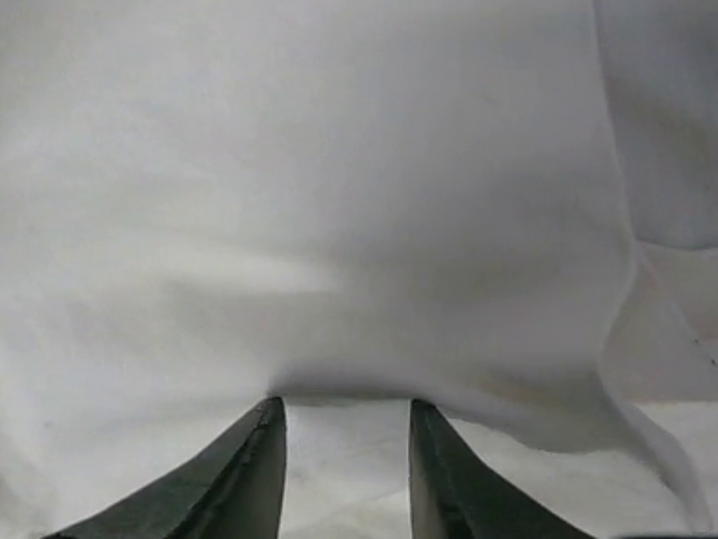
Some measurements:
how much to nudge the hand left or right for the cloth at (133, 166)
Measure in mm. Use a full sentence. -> The side offset from the fingertips to the cloth works out to 39 millimetres left.
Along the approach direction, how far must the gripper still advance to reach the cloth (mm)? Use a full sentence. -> In the pointing direction, the distance still to close between the jaws and the cloth is 27 millimetres.
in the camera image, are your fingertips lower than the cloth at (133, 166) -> Yes.
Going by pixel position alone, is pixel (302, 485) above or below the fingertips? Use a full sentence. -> Pixel (302, 485) appears below the fingertips in the image.
